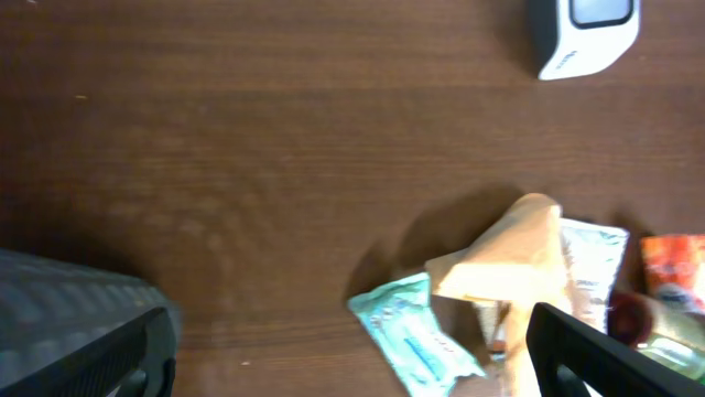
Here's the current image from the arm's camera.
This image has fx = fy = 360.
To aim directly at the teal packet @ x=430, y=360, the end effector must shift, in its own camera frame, down.
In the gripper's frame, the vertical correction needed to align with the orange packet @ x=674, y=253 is 13.6 centimetres down.
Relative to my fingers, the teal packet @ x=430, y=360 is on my right.
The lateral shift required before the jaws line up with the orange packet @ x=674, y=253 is 32.8 centimetres to the right.
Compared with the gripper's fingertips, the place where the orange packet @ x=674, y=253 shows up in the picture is higher.
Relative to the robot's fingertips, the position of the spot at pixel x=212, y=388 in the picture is lower.
